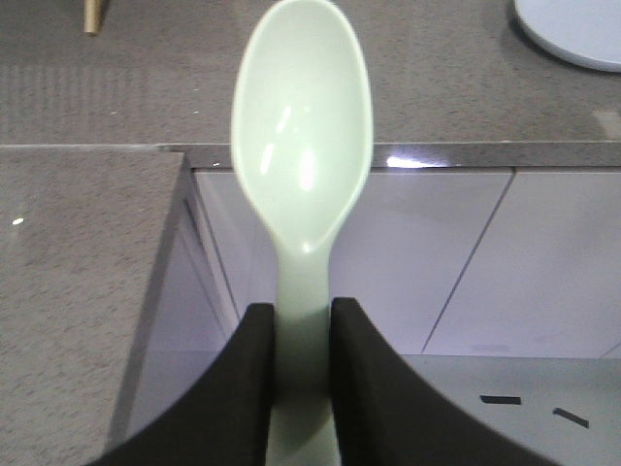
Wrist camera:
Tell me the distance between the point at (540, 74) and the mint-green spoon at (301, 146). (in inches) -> about 24 in
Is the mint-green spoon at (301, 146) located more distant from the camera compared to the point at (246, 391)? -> yes
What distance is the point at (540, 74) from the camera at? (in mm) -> about 614 mm
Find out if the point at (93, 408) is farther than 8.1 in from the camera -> yes
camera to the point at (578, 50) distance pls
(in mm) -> about 608 mm
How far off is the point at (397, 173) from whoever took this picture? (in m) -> about 0.61 m
